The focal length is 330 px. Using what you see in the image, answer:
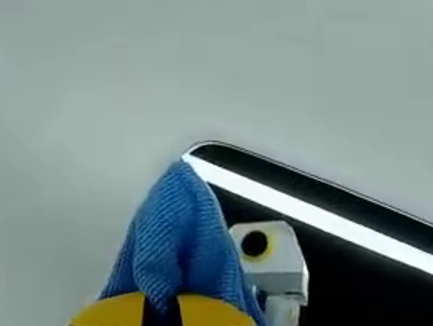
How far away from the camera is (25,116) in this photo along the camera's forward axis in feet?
0.585

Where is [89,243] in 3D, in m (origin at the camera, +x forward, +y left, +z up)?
(0.155, 0.064, -0.042)

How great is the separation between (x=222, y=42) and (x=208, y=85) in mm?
29

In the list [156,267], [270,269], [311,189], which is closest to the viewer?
[156,267]

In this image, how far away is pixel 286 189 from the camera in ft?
0.478

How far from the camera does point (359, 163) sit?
149mm

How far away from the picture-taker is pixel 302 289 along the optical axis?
120 millimetres

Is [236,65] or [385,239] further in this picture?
[236,65]

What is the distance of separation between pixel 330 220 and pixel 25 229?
0.162 m

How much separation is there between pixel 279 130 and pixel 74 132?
0.368ft

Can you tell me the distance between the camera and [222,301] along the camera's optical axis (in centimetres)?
9.7

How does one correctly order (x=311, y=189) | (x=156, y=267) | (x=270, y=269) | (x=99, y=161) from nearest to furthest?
(x=156, y=267) → (x=270, y=269) → (x=311, y=189) → (x=99, y=161)

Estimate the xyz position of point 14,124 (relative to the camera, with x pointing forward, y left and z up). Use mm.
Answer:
(178, 128, 24)

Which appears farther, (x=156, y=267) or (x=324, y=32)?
(x=324, y=32)

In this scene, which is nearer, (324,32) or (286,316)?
(286,316)

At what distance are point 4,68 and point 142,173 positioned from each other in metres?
0.141

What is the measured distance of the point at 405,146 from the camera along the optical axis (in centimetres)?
14.8

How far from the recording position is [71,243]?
0.156 metres

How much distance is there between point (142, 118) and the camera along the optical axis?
0.168 m

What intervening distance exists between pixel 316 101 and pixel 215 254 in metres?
0.095

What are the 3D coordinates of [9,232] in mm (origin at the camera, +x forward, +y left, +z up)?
(160, 120, -43)

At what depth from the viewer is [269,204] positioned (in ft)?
0.473

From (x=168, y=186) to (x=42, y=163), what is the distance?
0.331 ft
